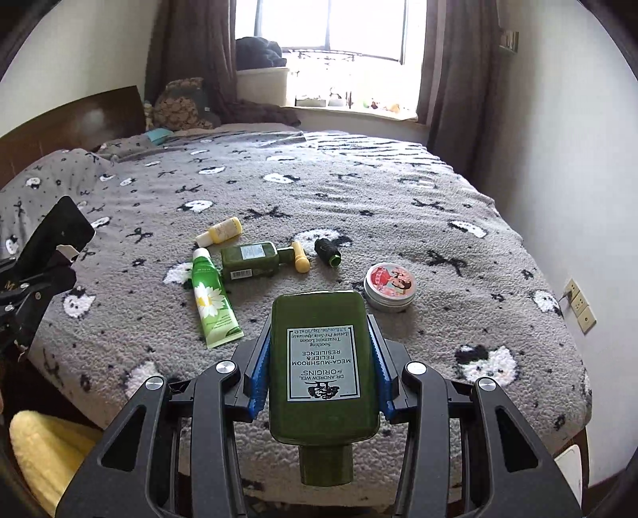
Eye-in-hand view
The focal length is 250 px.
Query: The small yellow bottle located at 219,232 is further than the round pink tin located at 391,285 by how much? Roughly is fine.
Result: 0.09 metres
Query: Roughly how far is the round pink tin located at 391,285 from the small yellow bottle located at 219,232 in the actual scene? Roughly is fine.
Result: 0.28 metres
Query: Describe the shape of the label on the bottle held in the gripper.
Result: The label is rectangular.
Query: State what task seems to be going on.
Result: A gripper is picking up or putting down toiletries on a bed.
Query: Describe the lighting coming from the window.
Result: Bright, overexposed daylight
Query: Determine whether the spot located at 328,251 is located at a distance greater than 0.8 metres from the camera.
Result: Nope
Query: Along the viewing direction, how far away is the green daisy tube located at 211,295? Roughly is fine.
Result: 0.29 metres
